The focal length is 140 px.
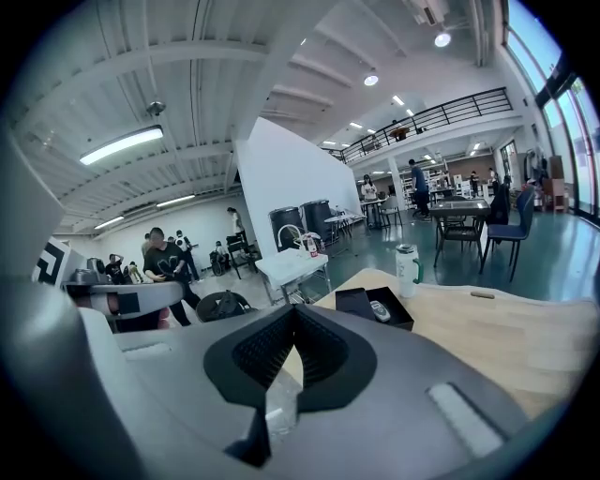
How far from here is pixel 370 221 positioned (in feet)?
12.624

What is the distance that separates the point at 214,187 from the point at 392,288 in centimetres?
520.9

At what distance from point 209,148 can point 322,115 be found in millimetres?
7049

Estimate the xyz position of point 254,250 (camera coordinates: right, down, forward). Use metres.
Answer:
(-1.132, 0.377, 3.625)

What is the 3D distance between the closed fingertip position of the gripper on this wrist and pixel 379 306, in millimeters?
561

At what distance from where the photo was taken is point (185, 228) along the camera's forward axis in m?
4.175

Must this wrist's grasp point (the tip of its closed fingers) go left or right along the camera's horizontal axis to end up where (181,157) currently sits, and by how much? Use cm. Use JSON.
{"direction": "left", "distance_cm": 202.3}

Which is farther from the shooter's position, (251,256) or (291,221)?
(251,256)

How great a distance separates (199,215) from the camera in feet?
14.384

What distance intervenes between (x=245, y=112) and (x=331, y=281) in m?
2.410

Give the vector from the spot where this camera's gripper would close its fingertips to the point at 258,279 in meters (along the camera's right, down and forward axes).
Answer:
(-0.857, 0.901, 2.876)

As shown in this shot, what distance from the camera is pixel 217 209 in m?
4.668

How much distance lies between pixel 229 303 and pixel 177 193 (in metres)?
4.380

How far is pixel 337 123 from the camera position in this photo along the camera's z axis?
602.5 centimetres

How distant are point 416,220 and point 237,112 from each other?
449.5cm

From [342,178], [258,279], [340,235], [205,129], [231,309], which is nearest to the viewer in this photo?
[231,309]

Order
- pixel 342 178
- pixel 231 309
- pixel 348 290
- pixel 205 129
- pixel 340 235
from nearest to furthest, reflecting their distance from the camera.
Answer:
pixel 348 290, pixel 231 309, pixel 205 129, pixel 340 235, pixel 342 178

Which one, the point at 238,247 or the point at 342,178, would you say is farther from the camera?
the point at 342,178

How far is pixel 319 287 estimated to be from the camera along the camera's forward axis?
1.633 m

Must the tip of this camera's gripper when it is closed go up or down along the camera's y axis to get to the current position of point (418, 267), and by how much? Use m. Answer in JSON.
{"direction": "down", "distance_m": 0.068}

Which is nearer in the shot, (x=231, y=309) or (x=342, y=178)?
(x=231, y=309)

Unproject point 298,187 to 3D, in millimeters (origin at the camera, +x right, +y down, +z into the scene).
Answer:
(22, -1132, 3211)

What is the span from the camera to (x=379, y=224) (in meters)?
3.580

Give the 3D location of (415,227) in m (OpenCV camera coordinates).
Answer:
(2.676, -0.206, 2.672)

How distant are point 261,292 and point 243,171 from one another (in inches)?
82.63

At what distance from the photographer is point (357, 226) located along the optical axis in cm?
433.7

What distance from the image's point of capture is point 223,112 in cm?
146.8
